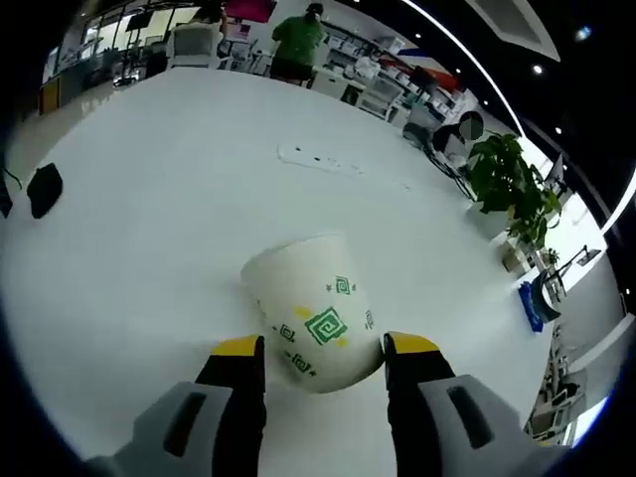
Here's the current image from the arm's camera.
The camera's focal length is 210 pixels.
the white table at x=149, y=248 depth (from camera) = 12.7 cm
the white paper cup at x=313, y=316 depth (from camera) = 9.7 cm
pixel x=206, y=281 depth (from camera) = 13.7 cm
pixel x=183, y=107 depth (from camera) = 27.4 cm
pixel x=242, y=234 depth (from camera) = 17.6 cm
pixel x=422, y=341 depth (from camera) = 8.7 cm
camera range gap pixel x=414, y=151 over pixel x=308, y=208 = 44.7 cm
